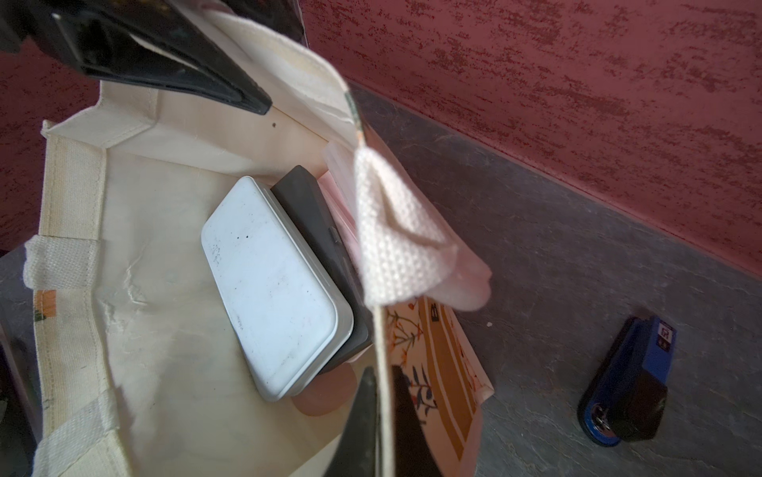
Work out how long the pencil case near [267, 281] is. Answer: Maybe 19.5cm.
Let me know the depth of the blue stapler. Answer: The blue stapler sits about 27.2cm away.
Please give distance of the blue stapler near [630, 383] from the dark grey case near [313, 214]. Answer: Just about 36.0cm.
